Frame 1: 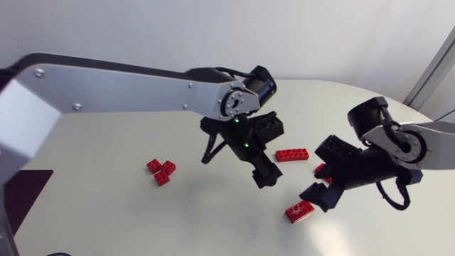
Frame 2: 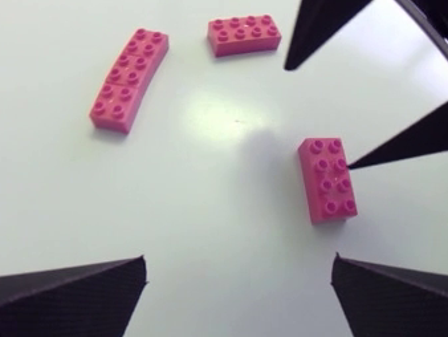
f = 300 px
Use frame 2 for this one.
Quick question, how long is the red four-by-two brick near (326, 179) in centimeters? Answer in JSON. {"result_cm": 6.2}
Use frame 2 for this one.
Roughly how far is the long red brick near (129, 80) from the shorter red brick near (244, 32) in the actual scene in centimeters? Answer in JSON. {"result_cm": 10.9}
